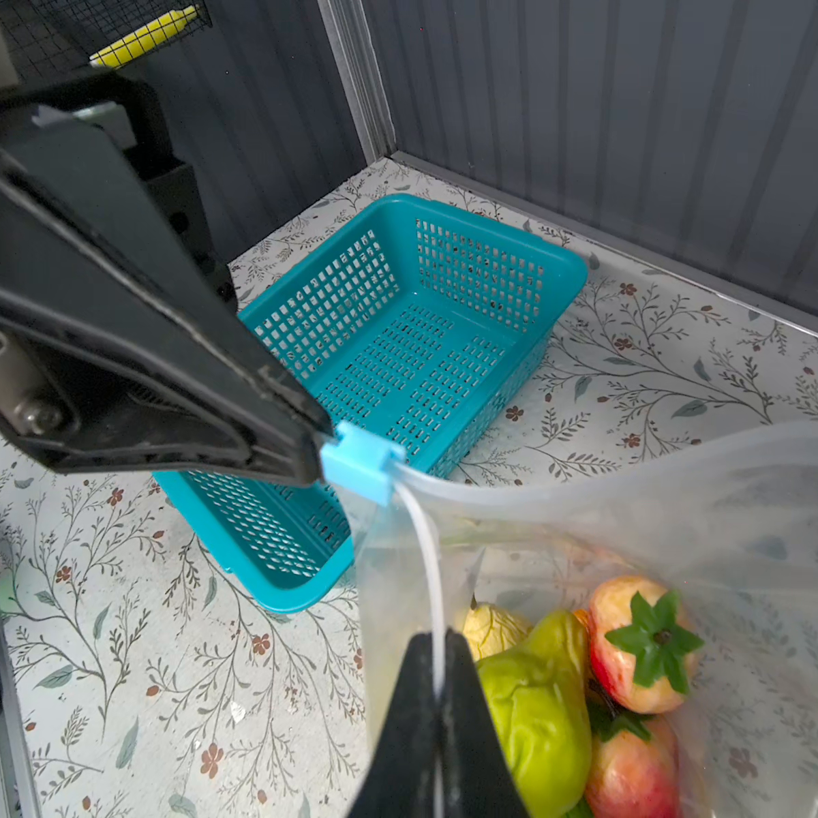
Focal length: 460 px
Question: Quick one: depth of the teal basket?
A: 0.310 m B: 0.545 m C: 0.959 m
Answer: B: 0.545 m

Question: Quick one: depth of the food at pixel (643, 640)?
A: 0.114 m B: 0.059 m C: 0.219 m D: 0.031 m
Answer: C: 0.219 m

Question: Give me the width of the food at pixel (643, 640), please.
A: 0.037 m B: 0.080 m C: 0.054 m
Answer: C: 0.054 m

